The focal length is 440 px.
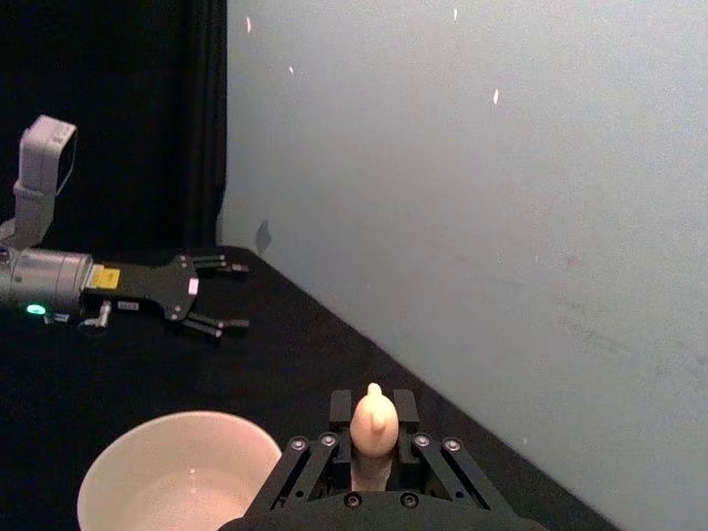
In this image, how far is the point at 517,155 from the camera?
0.450 m

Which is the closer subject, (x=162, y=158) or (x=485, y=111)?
(x=485, y=111)

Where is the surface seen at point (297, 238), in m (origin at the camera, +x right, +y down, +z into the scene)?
(-0.100, -0.050, 0.798)

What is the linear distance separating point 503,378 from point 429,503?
1.388 ft

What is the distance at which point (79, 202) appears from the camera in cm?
90.5

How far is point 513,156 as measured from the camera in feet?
1.489

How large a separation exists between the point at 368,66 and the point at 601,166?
1.161ft

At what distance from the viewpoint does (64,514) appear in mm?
325

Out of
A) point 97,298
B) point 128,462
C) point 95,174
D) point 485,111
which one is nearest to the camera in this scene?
point 128,462

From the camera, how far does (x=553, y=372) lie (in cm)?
44.0

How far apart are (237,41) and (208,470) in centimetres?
85.7

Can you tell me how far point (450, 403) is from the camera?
1.741 feet

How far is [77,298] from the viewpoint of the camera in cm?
37.9

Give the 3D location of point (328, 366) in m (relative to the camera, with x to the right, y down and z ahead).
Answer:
(-0.031, 0.131, 0.567)

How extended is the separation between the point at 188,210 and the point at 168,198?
62mm

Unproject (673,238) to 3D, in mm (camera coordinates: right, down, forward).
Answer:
(261, -22, 351)

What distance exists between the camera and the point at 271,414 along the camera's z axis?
1.531 ft

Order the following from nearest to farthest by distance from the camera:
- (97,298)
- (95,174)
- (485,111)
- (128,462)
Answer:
(128,462) → (97,298) → (485,111) → (95,174)

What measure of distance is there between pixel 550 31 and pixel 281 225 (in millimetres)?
554

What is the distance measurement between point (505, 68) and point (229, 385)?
1.511ft

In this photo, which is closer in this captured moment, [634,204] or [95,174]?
[634,204]

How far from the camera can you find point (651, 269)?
1.198 ft

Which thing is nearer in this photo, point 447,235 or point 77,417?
point 77,417
